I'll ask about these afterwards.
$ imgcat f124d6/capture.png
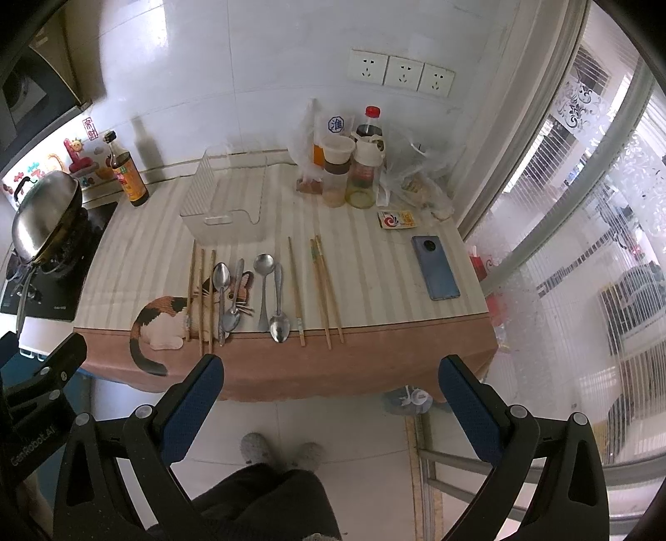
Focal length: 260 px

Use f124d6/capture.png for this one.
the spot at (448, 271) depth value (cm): 52.1
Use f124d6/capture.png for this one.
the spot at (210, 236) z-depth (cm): 48.5
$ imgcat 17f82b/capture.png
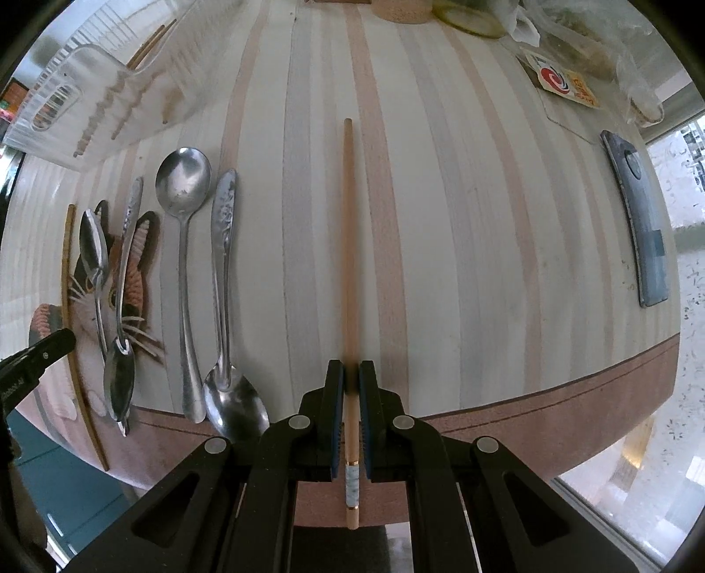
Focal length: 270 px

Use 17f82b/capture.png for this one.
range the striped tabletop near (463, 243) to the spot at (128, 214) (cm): 21.3
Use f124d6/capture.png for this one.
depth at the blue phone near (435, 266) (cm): 52.3
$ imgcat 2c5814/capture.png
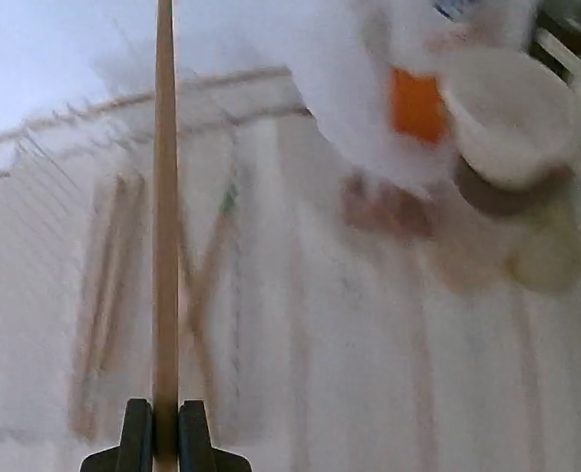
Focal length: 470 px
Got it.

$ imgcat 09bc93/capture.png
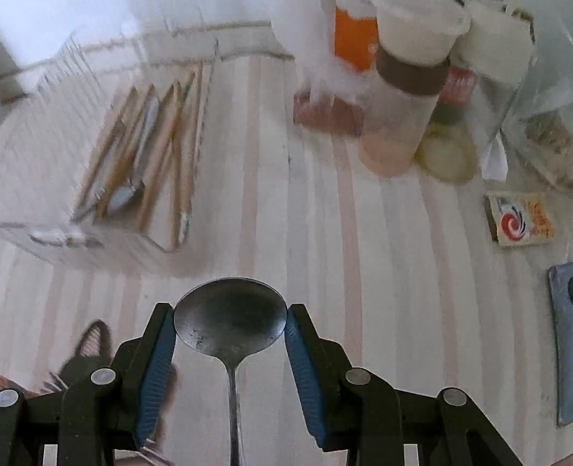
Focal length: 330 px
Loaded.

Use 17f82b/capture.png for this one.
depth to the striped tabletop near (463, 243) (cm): 13.1
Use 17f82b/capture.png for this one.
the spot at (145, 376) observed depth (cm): 12.9
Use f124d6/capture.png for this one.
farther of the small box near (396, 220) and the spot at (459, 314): small box near (396, 220)
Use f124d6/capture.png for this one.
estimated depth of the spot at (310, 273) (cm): 50.1
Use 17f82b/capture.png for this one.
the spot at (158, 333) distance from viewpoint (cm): 13.0
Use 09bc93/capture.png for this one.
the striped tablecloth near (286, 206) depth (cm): 28.9
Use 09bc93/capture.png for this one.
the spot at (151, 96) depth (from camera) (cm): 34.7
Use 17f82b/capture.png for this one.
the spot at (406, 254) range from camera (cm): 13.1
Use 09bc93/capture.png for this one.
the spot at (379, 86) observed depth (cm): 23.0
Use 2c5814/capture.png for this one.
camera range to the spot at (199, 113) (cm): 41.0
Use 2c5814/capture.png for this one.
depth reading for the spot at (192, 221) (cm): 38.8
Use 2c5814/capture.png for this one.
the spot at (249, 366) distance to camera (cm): 32.7
